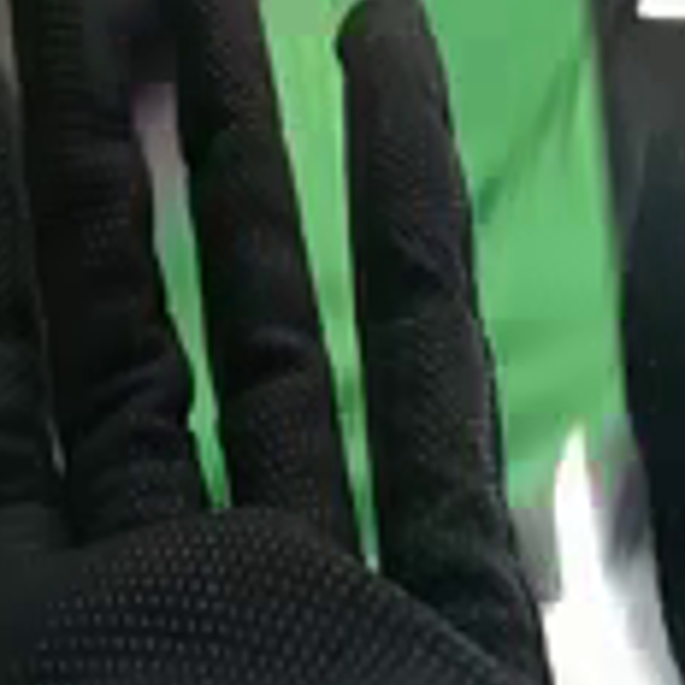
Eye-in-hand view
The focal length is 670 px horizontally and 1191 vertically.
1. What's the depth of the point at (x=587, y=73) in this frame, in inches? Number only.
60.6
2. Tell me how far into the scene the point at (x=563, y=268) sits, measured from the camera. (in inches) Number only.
63.2
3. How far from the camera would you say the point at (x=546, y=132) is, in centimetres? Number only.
154.3
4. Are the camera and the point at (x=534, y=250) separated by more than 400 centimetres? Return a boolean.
False
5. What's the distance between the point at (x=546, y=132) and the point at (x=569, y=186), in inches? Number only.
3.6
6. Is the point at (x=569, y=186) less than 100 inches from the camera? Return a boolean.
True
